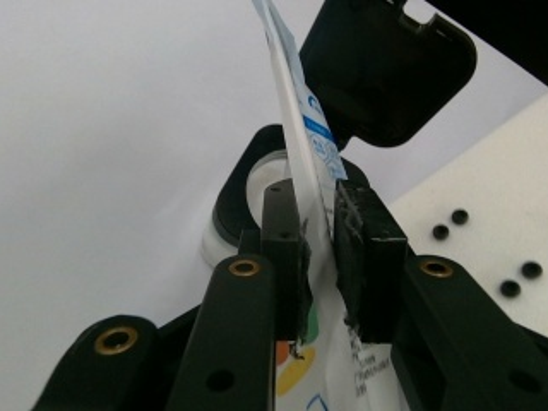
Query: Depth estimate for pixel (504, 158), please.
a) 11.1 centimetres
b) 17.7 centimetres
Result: a
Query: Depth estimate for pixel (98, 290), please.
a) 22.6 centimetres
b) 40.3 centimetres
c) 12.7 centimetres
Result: a
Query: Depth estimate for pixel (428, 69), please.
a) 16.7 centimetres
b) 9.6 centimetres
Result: a
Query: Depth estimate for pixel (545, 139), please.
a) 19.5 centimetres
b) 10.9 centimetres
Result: b
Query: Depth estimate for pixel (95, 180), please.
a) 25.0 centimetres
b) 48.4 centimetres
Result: a
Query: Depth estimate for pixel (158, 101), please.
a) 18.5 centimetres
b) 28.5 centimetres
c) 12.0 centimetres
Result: b
